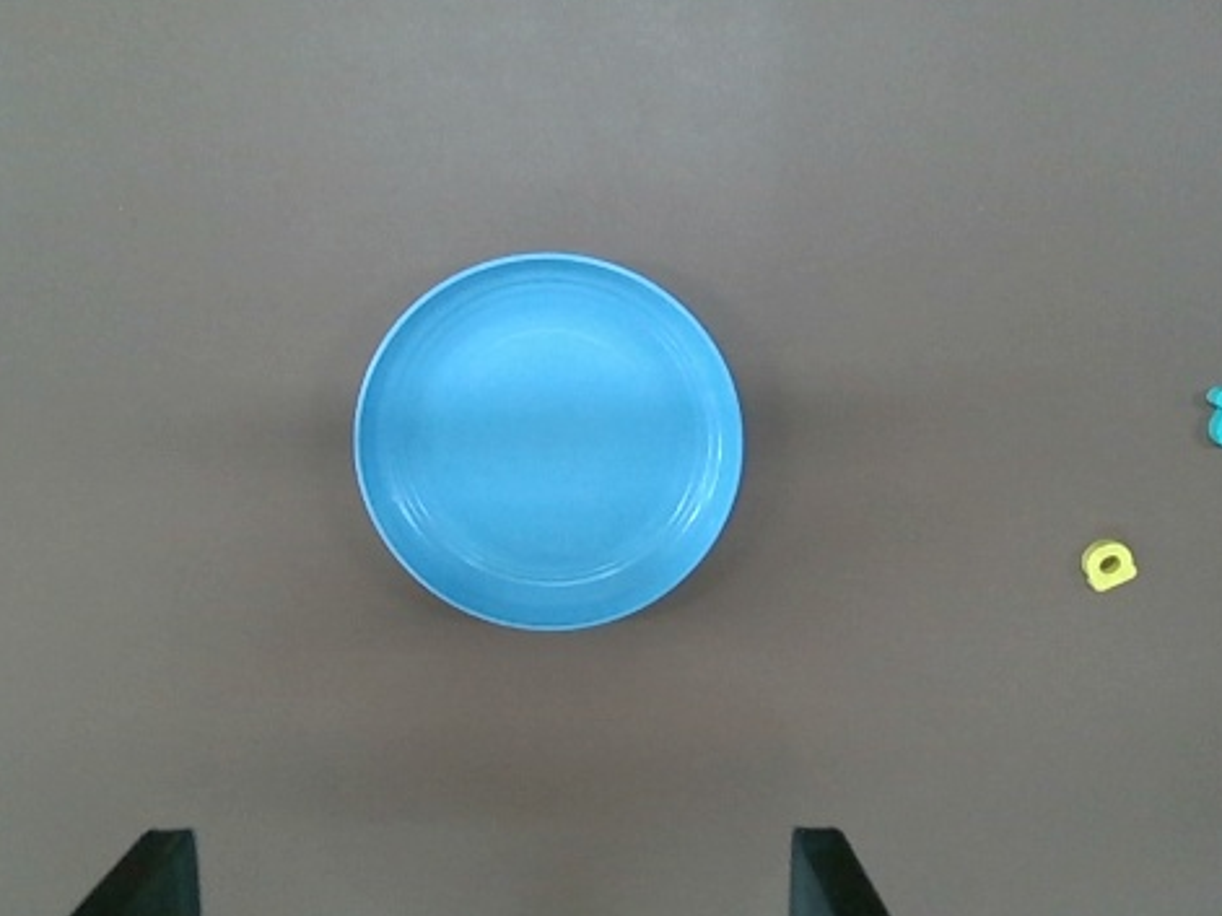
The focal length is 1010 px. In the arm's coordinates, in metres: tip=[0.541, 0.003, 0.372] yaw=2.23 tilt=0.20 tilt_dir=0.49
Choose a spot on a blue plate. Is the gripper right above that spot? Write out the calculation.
Blue plate: at (548, 421)
Where the gripper would land: (563, 387)
Gap right in the picture: about -0.008 m
Gap up in the picture: about -0.018 m
Picture right, in the arm's axes = (cos(yaw), sin(yaw)) = (cos(2.23), sin(2.23)) = (-0.612, 0.790)
Picture up, in the arm's axes = (-sin(yaw), cos(yaw)) = (-0.790, -0.612)
Move = gap right * picture right + gap up * picture up = -0.008 * (-0.612, 0.790) + (-0.018) * (-0.790, -0.612) = (0.019, 0.005) m
Goal = tip + move = (0.541, 0.003) + (0.019, 0.005) = (0.560, 0.008) m
Length of the move = sqrt(0.019^2 + 0.005^2) = 0.01965 m
Lined up (within 0.02 m)? 0.01965 < 0.02, so yes
